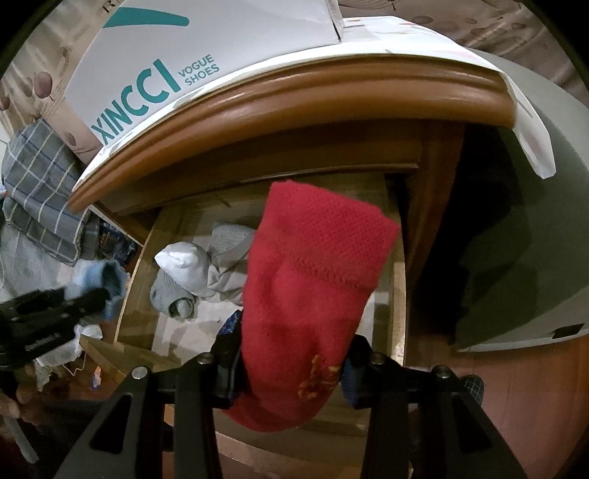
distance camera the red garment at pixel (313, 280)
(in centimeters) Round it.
About 8 cm
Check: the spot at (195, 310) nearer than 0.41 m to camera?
Yes
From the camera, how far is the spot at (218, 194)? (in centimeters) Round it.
About 37 cm
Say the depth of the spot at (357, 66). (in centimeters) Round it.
About 7 cm
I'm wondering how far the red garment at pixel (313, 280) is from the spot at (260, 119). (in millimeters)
About 76 mm
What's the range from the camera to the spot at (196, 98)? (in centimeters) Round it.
About 9 cm
